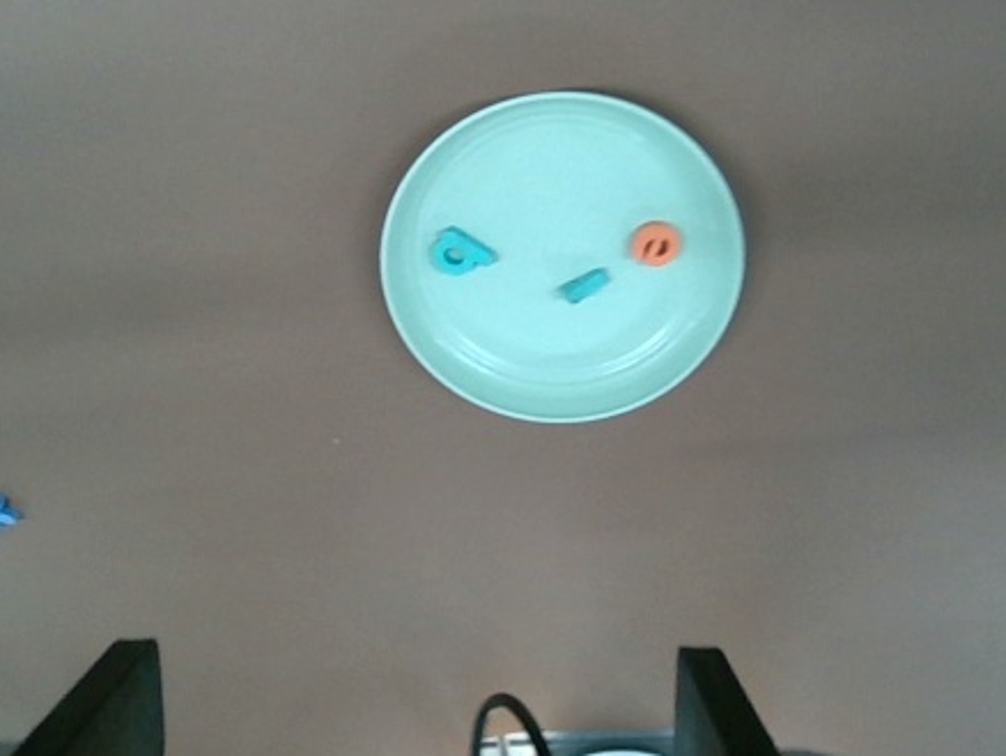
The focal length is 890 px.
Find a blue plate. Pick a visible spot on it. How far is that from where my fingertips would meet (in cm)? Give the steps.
Where the fingertips would meet: at (427, 667), depth ~ 16.4 cm
Blue plate: at (517, 292), depth ~ 52.2 cm
Ahead = object depth - fingertip depth = 52.2 - 16.4 = 35.8 cm
Right of the fingertips ~ 3.0 cm
Down from the fingertips ~ -8.9 cm
Distance = sqrt(ahead**2 + right**2 + down**2) = sqrt(35.8**2 + 3.0**2 + (-8.9)**2) = 37.0 cm
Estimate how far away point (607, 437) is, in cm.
57.2
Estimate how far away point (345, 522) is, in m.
0.624
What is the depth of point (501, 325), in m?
0.532
